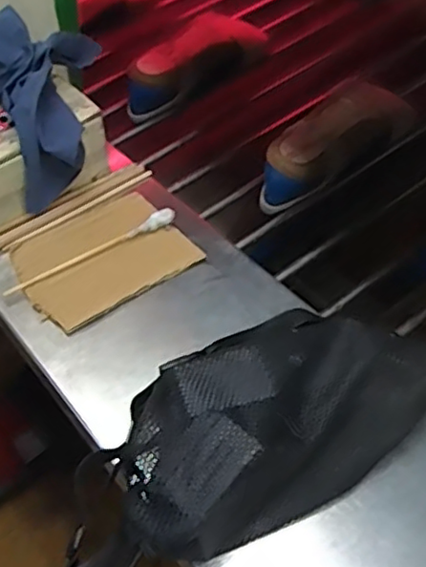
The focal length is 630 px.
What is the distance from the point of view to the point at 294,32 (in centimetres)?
101.9

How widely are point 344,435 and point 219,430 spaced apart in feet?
0.343

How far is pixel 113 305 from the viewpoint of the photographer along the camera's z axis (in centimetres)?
62.1

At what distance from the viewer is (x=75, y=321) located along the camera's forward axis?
1.999 feet

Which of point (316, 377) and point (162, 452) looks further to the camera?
point (316, 377)

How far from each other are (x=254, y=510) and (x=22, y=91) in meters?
0.462

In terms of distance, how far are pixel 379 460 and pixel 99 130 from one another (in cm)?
44.9

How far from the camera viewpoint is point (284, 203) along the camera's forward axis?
0.758 meters

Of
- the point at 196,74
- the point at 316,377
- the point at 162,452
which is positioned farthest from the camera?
the point at 196,74

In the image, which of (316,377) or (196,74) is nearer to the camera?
(316,377)

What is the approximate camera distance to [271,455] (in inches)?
17.87

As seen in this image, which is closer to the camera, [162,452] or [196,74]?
[162,452]

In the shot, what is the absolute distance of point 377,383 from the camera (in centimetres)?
49.9

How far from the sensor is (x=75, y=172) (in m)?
0.696

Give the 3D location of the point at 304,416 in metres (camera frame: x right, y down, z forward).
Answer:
(0.066, 0.099, 0.484)

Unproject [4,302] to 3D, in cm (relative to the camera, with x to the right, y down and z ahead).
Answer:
(-21.8, 1.9, 63.3)

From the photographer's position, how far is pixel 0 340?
0.937m

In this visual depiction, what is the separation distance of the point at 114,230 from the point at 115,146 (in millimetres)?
251

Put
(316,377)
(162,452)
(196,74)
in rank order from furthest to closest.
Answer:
(196,74) → (316,377) → (162,452)

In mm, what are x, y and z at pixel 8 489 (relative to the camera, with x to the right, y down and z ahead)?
(-425, 422, 1276)

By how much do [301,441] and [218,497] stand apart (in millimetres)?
81

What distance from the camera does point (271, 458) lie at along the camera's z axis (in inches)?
17.86

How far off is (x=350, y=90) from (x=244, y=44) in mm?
231
